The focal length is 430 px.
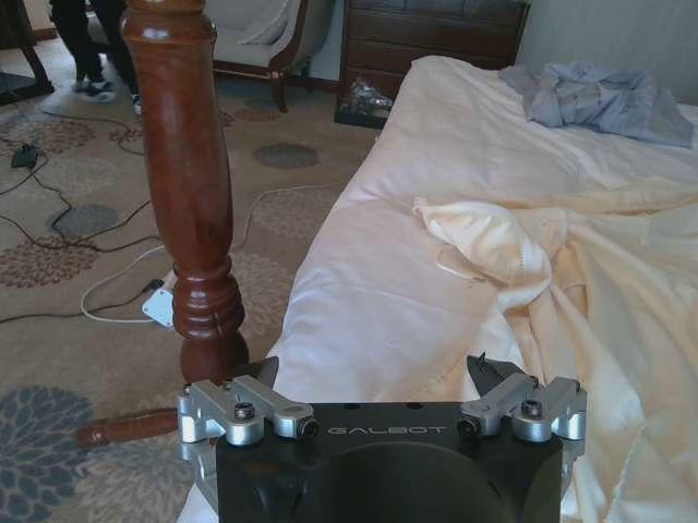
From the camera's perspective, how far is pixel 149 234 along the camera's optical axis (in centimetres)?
158.2

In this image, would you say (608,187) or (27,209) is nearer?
(608,187)

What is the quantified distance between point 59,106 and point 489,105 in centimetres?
268.4

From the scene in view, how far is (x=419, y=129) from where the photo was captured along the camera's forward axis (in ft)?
2.84

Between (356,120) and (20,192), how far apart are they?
191.4 centimetres

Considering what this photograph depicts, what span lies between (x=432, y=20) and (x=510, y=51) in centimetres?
54.1

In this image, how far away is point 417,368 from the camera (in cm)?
35.3

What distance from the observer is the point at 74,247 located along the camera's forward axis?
1.47 m

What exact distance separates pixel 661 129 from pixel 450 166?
0.66 m

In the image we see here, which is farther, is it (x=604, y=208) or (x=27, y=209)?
(x=27, y=209)

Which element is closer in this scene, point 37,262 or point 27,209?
point 37,262

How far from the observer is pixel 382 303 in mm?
411

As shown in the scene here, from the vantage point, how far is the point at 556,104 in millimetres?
1001

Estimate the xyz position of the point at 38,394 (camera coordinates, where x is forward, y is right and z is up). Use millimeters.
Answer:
(1000, -741, -302)

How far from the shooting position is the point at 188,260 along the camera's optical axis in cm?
55.2

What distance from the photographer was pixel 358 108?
292.2cm

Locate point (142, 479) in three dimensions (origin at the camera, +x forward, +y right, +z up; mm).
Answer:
(870, -432, -437)

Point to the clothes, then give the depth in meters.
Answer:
[491,245], 0.467 meters
